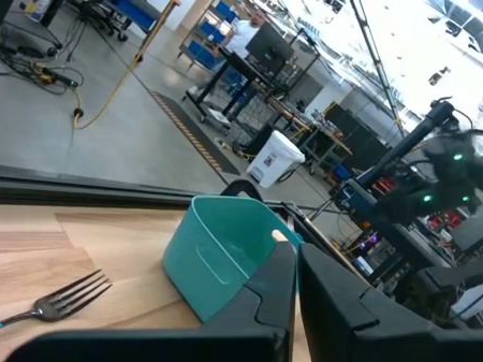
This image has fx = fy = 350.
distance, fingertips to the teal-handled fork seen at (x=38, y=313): 0.221 metres
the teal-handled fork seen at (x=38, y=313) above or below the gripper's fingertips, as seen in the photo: below
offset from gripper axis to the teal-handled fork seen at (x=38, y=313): left 0.168 metres, down 0.102 metres
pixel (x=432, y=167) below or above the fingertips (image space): above
